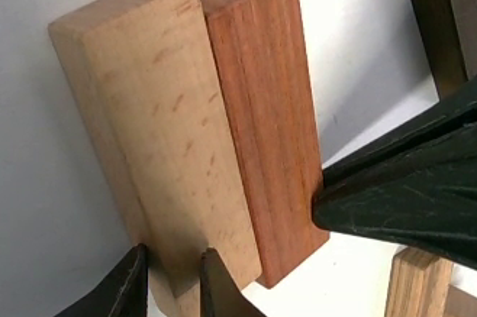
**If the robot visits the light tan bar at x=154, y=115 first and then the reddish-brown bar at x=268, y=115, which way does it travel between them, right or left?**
Right

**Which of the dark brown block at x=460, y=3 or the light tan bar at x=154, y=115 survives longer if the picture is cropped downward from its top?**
The light tan bar

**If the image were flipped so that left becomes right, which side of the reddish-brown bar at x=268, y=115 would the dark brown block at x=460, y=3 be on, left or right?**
Left

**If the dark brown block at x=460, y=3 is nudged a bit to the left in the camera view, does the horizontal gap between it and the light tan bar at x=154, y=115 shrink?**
Yes

